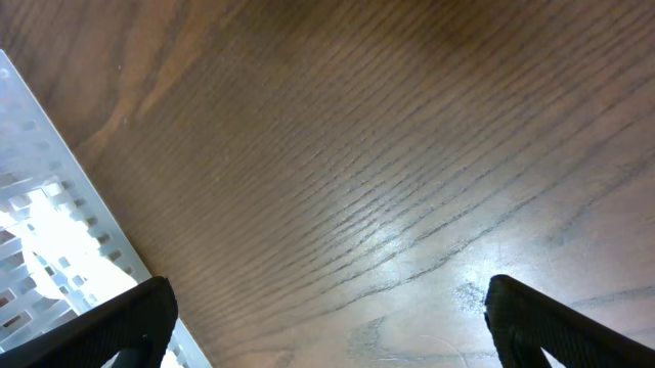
* **point (422,84) depth value (cm):** 14.7
* **distance camera to point (364,132) (cm):** 16.1
* **3D distance between point (242,81) and point (422,84) (cm):** 8.8
* **point (369,91) or point (176,223) in front:** point (369,91)
* **farther target (point (599,98), point (78,184)):** point (78,184)
* **point (242,81) depth (from camera) (cm):** 16.9
* **Euclidean distance point (176,223) to point (599,98) (cm):** 23.0
